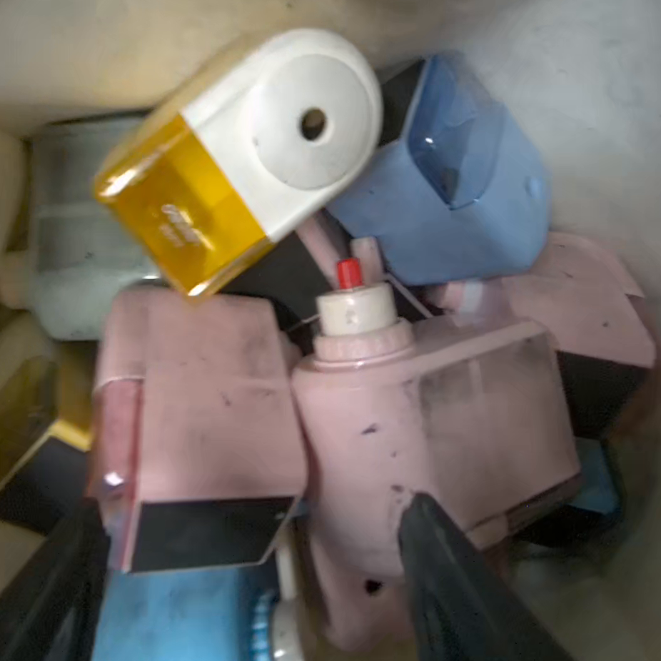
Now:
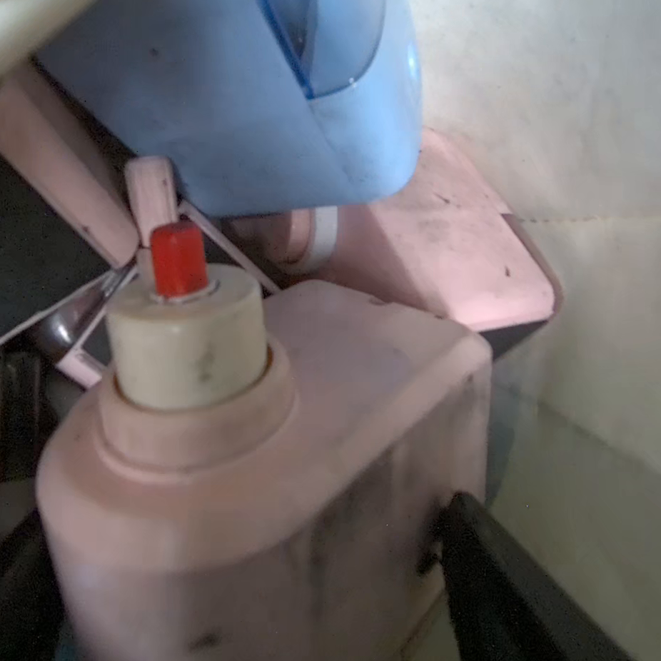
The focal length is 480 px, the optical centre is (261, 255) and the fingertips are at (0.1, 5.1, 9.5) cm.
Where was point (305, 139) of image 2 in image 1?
[452, 232]
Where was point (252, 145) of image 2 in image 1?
[423, 237]
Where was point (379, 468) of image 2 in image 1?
[459, 369]
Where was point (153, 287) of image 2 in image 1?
[338, 286]
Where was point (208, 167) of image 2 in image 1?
[402, 252]
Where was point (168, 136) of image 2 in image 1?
[379, 233]
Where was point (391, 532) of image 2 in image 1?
[477, 413]
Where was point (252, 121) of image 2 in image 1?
[422, 224]
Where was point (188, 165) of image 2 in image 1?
[390, 250]
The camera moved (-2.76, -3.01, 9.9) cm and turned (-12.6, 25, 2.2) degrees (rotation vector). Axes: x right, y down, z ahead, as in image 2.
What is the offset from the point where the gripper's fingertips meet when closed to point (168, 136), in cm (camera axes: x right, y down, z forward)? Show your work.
Same point in image 1: (379, 233)
Lens distortion: small
Without the rotation = (379, 233) rotated by (12.6, -25, -2.2) degrees = (163, 123)
Shift in y = 123 - 136 = -13 px
Pixels from centre = 123 - 255 = -132 px
Depth = (focal length * move down - pixels from centre * move ahead) / shift = (480 * (-3.01) - (-132) * 9.9) / (-13) = (-1444.8 - (-1306.8)) / (-13) = -138 / (-13) = 10.6 cm
Right of the camera: about -2.0 cm
Down from the camera: about -2.4 cm
From the fingertips = (right, down, depth) - fingertips = (-2.0, -2.4, 10.6) - (0.1, 5.1, 9.5) = (-2.1, -7.5, 1.1) cm
Would closing now pinch that exact spot? no
